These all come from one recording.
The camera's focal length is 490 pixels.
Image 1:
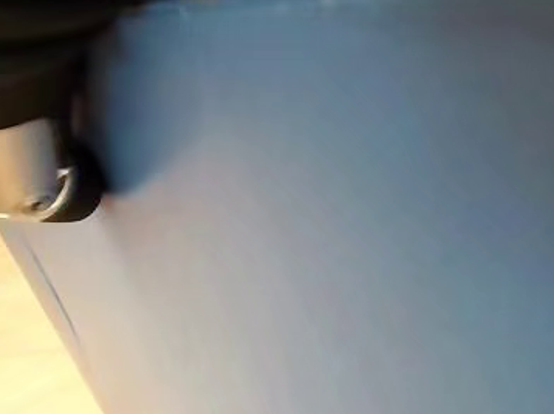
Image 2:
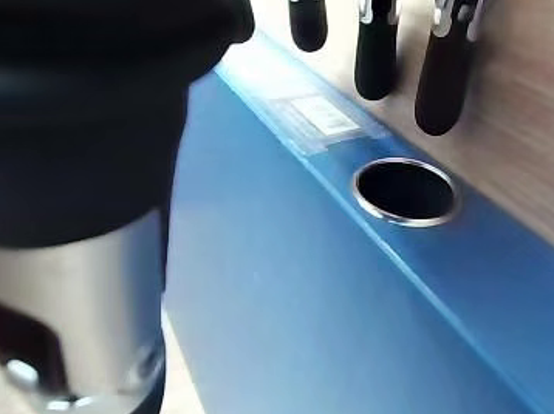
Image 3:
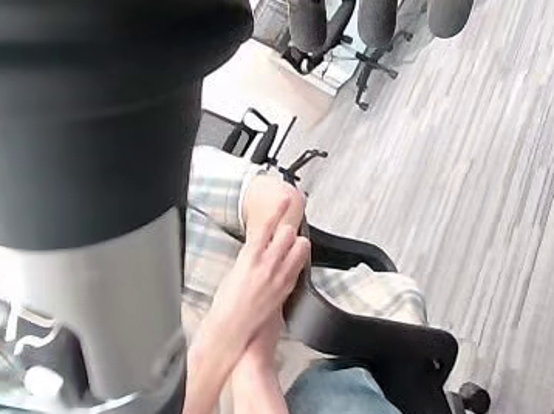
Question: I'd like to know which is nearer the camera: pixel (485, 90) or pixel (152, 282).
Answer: Pixel (152, 282)

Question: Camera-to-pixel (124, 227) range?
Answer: 0.077 meters

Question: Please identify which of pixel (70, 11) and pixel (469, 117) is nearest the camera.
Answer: Pixel (70, 11)

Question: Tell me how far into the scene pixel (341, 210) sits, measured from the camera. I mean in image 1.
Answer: 0.060 meters

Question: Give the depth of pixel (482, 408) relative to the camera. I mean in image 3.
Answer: 1.193 meters

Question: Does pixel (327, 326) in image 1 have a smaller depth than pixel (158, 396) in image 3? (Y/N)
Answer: Y

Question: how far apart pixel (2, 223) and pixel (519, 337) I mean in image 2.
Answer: 0.103 meters

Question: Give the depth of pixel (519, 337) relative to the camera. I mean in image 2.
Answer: 0.109 meters

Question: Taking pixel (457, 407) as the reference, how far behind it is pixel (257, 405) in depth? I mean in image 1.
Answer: 0.038 meters

